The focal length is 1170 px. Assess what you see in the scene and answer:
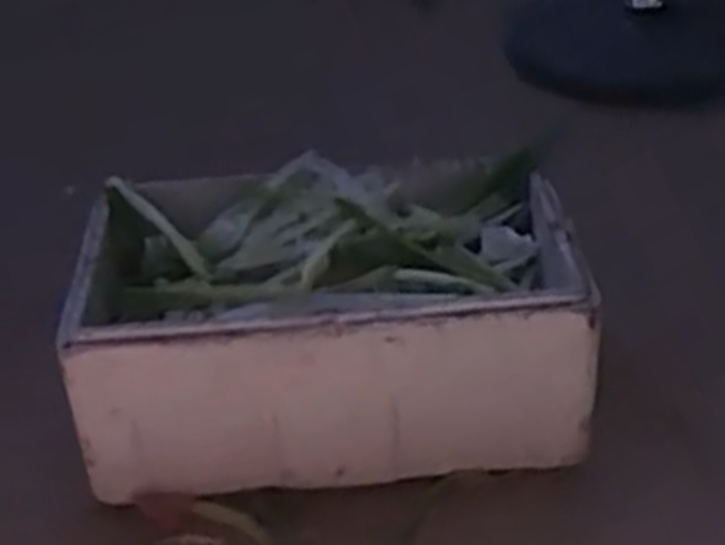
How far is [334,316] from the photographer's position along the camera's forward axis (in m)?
1.051

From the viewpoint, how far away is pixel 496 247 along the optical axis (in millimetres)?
1325

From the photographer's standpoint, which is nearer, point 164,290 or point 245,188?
point 164,290

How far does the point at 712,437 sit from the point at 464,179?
1.371 feet

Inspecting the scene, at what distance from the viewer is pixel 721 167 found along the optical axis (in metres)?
1.625

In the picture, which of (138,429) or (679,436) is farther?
(679,436)

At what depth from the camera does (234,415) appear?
3.513 feet

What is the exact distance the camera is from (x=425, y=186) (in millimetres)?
1396

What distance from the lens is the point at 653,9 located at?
2.716 metres

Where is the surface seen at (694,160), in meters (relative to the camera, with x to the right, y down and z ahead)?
(0.443, -0.149, 1.584)

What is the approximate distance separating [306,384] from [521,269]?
1.132ft

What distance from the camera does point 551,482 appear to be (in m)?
1.116

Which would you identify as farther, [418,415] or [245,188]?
[245,188]

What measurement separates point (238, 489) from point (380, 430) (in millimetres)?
152

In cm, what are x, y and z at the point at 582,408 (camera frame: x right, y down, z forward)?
(21.1, 13.0, 112.3)

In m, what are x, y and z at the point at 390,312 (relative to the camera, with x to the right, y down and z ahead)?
(0.026, 0.037, 1.084)

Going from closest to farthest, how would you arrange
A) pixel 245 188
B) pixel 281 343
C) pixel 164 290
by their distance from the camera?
pixel 281 343, pixel 164 290, pixel 245 188

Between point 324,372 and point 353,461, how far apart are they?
4.74 inches

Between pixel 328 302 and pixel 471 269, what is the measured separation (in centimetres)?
22.9

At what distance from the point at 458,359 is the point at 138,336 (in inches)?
11.42

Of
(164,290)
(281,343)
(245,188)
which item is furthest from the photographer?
(245,188)

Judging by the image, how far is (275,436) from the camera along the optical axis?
1091 mm

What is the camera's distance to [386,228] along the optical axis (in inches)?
48.34
